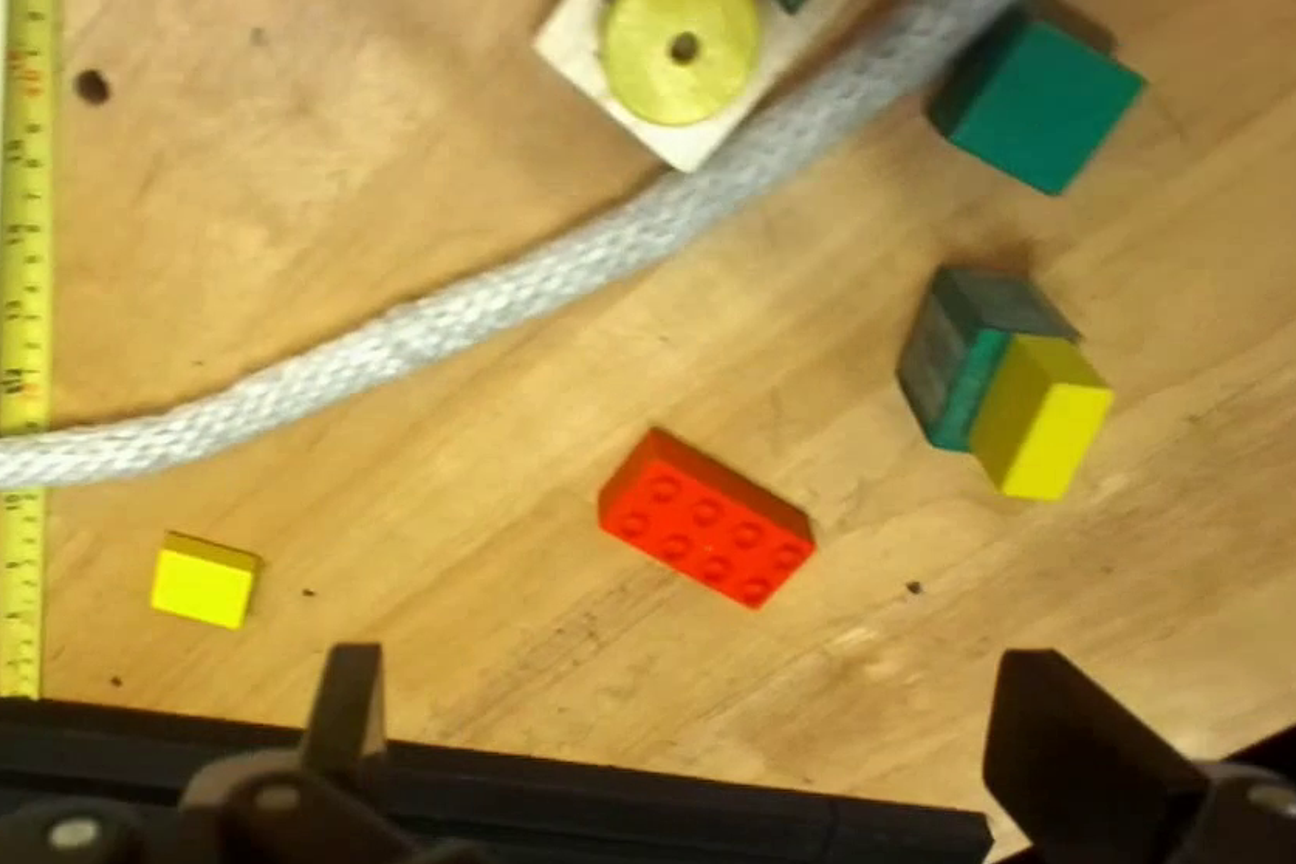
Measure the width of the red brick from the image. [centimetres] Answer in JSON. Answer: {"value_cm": 3.7}
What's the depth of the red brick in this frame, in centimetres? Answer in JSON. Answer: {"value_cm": 35.6}
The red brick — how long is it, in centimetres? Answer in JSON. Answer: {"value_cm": 6.7}
